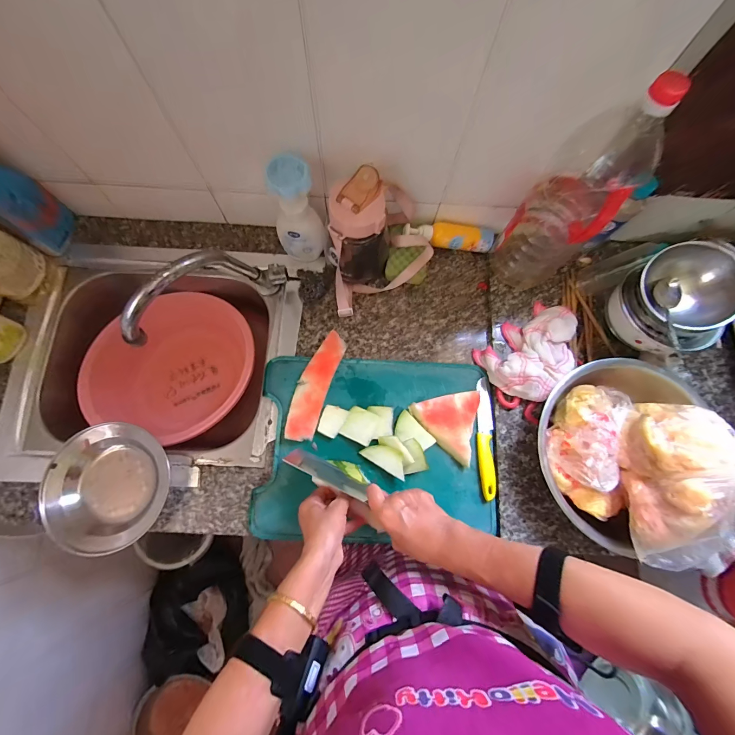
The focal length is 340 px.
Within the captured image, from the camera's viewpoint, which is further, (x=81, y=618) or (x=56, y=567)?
(x=81, y=618)

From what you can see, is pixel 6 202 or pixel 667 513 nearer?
pixel 667 513

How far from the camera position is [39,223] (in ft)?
1.860

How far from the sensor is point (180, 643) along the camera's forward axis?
1001 mm

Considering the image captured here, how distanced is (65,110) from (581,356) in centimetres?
86.2

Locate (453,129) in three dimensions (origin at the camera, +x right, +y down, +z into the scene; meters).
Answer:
(0.112, -0.309, 0.436)

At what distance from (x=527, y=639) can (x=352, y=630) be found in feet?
0.631

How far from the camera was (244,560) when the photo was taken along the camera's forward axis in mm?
1136

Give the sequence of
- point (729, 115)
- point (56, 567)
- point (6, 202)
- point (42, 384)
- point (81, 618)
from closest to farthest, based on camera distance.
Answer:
point (729, 115) < point (6, 202) < point (42, 384) < point (56, 567) < point (81, 618)

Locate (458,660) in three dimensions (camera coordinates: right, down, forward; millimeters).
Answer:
(70, 227, 260)

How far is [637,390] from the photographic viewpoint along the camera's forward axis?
0.546m

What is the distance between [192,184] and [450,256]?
47.6 centimetres

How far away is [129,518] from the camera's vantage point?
0.530m

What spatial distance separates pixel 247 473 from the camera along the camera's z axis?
549 mm

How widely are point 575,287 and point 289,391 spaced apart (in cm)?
53.8

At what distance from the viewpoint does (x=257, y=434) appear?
0.568m

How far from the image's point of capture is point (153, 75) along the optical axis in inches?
18.15

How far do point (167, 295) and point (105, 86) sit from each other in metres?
0.334

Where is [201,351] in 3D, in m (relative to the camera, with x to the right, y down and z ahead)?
(-0.363, -0.035, 0.734)

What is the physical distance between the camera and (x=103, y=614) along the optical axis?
816 mm

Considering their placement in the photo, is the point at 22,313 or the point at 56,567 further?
the point at 56,567

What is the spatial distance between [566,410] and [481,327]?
0.650 ft

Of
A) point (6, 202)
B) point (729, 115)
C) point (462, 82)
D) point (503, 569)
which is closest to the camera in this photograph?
point (503, 569)
